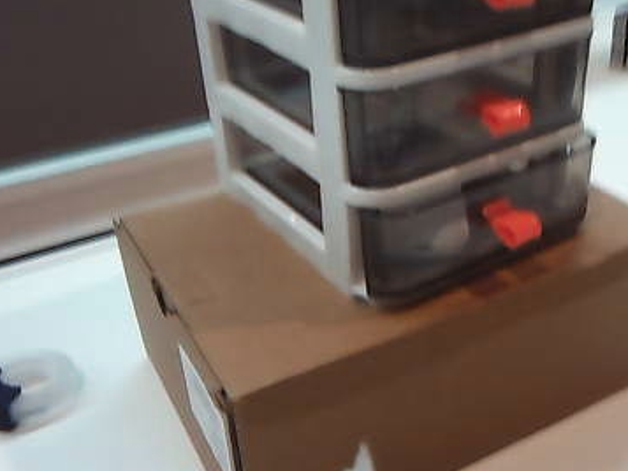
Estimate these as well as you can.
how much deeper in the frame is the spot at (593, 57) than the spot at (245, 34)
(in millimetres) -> 551 mm behind.
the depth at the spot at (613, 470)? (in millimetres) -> The depth is 371 mm.
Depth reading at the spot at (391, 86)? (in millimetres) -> I'd estimate 305 mm.
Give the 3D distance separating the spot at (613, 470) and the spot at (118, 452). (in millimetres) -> Straight line: 242 mm.
